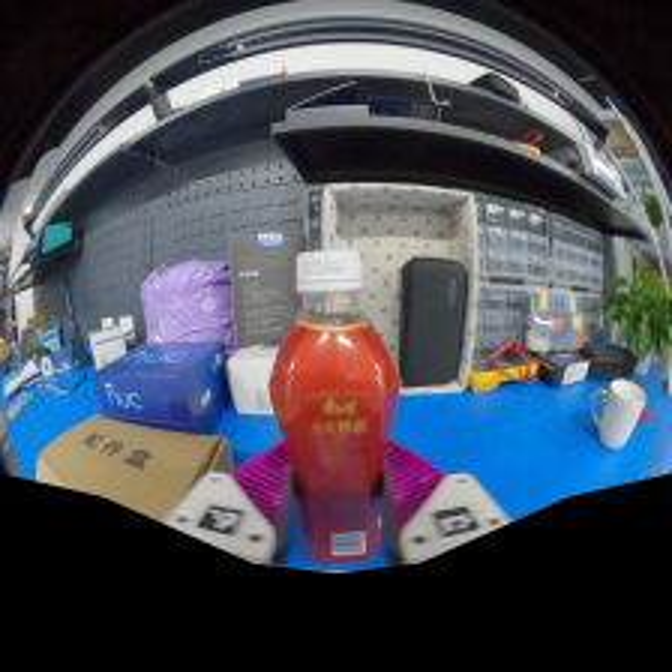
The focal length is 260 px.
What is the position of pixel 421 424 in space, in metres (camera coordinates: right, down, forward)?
(0.121, 0.130, 0.351)

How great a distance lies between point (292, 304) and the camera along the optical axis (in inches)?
17.65

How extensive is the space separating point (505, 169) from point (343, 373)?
560 mm

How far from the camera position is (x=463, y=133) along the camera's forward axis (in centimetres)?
28.1

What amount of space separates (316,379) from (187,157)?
0.89m

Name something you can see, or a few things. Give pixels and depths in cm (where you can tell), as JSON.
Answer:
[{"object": "potted plant", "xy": [640, 310]}, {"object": "tan cardboard box", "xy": [127, 460]}, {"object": "blue table", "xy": [481, 436], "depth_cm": 30.1}, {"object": "blue box", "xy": [160, 385], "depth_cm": 27.0}, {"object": "black speaker", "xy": [433, 319], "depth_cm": 40.2}, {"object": "purple bag", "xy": [187, 301], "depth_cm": 43.1}]

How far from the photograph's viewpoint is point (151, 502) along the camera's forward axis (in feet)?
0.42

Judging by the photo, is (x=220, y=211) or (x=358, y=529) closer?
(x=358, y=529)

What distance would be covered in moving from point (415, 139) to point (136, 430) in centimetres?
57.9

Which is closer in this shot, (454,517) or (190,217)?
(454,517)

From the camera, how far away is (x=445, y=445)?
297mm

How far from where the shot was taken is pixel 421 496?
83 millimetres

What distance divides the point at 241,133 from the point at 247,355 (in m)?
0.65

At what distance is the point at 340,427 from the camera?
0.314 feet

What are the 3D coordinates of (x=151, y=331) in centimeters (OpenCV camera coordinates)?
(-39.1, -0.6, 44.9)

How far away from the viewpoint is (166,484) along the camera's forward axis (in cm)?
15.4

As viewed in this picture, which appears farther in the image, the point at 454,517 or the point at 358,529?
the point at 358,529

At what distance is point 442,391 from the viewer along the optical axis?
43.3cm
